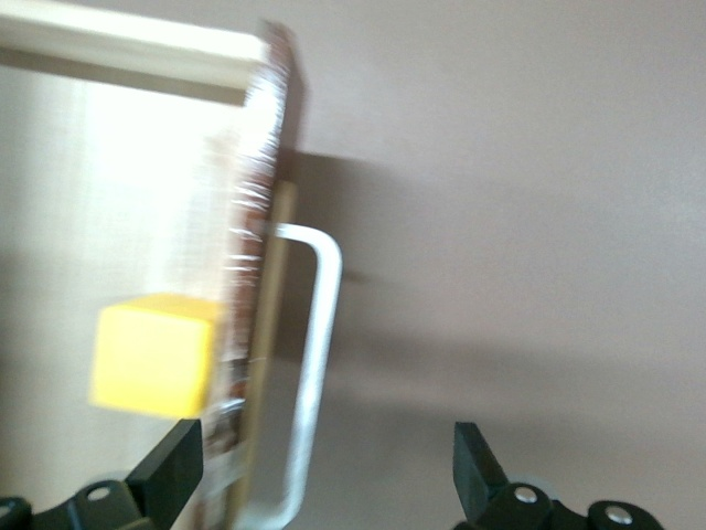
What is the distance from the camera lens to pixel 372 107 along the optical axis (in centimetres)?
34.8

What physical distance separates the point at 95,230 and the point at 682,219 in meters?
0.423

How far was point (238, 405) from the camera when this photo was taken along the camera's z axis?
0.671ft

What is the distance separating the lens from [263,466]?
0.381 metres

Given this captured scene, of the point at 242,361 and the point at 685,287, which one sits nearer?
the point at 242,361

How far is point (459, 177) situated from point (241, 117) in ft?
0.605

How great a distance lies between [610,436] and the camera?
0.356 metres

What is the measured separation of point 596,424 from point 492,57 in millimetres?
313

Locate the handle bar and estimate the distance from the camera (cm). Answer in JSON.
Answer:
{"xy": [314, 363], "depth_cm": 23.9}

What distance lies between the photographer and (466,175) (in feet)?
1.139

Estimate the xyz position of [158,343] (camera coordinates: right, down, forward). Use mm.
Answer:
(-95, 36, 204)

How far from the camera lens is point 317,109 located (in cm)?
35.1

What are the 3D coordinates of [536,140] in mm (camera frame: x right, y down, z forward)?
(145, -103, 341)

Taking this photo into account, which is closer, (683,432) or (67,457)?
(67,457)

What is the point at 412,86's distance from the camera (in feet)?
1.130

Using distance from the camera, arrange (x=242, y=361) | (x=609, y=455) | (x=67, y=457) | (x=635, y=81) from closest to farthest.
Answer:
(x=242, y=361), (x=67, y=457), (x=635, y=81), (x=609, y=455)

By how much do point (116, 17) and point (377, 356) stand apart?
0.935ft

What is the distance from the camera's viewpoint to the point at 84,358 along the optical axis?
258mm

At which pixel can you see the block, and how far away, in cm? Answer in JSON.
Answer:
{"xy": [152, 352], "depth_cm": 20.4}
